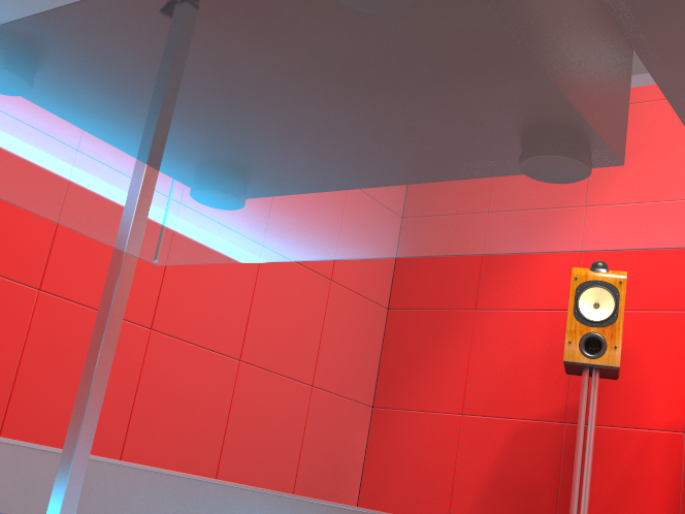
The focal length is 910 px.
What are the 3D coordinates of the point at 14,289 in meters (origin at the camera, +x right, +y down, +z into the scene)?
(-1.04, 0.10, 2.93)

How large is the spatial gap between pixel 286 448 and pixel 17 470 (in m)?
2.05

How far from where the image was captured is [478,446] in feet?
13.5

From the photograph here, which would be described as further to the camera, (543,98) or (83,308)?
(83,308)

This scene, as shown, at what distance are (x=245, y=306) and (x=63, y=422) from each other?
962mm

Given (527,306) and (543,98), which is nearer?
(543,98)

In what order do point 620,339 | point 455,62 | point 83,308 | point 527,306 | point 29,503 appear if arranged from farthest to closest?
point 527,306 → point 620,339 → point 83,308 → point 29,503 → point 455,62

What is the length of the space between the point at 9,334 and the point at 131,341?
49 centimetres

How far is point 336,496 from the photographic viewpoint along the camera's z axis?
4260mm

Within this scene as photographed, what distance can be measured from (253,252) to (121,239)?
0.17 m

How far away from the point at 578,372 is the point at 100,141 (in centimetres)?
299

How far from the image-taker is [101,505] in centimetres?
219

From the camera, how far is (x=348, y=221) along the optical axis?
2.89 ft

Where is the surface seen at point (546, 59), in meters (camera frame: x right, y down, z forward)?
(0.12, -0.12, 0.53)

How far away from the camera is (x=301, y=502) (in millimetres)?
2793

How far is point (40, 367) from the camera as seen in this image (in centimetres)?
300

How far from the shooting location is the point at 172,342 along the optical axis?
3.46 m

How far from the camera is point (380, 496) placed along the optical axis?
4.33 metres

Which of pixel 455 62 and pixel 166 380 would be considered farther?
pixel 166 380

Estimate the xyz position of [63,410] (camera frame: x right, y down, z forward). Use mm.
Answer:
(-926, 508, 3063)

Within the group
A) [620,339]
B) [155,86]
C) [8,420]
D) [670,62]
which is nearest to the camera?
[670,62]

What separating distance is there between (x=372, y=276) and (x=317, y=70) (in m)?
3.97

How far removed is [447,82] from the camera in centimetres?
58
